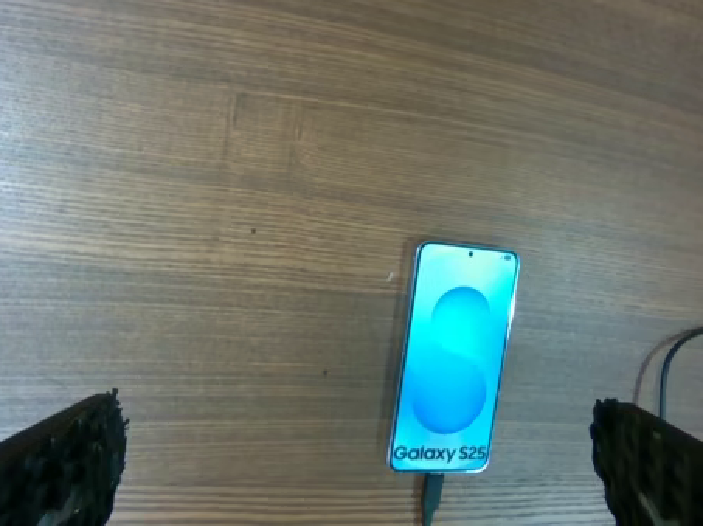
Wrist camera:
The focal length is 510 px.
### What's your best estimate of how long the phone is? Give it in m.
roughly 0.145 metres

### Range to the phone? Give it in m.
roughly 0.313 metres

